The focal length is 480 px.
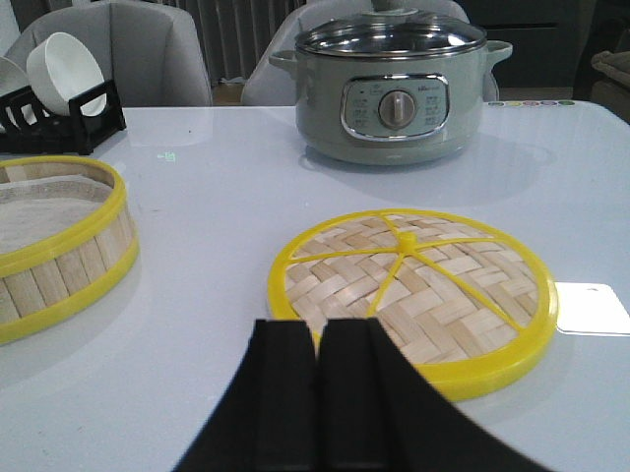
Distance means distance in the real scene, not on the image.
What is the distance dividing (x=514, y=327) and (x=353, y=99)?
1.029 ft

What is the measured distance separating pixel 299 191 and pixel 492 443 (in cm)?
49.5

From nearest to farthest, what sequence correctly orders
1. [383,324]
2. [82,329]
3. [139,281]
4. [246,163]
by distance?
1. [383,324]
2. [82,329]
3. [139,281]
4. [246,163]

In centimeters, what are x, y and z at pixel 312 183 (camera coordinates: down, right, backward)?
(-4.9, 0.1, -57.7)

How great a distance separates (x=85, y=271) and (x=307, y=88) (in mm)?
332

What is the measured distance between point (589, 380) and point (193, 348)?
26.3 centimetres

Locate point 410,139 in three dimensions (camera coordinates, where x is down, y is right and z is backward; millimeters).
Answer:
(-97, 112, -549)

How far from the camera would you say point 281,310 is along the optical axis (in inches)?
13.72

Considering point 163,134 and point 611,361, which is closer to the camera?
point 611,361

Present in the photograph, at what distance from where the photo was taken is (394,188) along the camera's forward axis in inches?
21.96

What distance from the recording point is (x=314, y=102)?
58.0cm

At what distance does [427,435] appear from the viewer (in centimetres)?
7.3

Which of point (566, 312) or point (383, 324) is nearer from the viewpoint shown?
point (383, 324)

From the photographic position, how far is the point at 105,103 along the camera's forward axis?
738 millimetres

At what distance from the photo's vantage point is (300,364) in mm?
96

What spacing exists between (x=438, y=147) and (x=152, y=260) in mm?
342

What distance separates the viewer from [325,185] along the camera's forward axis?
572 mm

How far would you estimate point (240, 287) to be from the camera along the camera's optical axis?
1.332 ft

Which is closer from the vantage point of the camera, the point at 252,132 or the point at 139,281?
the point at 139,281

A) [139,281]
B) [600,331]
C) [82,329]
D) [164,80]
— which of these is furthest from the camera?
[164,80]

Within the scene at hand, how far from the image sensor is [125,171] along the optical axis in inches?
24.78

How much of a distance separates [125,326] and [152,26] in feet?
2.497

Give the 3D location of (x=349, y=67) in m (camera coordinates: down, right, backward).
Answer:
(-0.172, 0.042, -0.532)
